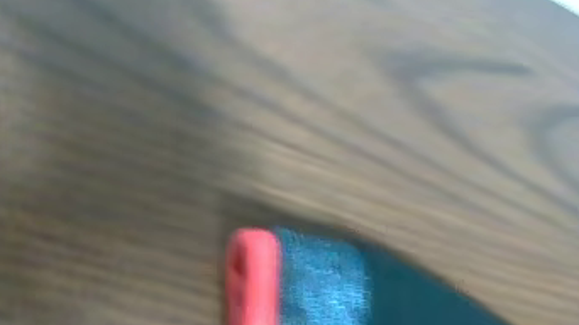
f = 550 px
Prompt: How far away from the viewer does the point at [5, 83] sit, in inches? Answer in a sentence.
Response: The range from the camera to the point at [5, 83] is 6.8 in.

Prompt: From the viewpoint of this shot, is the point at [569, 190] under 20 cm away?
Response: No.

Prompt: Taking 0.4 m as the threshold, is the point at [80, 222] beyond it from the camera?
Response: No.

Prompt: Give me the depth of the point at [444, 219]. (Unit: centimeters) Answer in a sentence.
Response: The point at [444, 219] lies at roughly 25.1 cm from the camera.

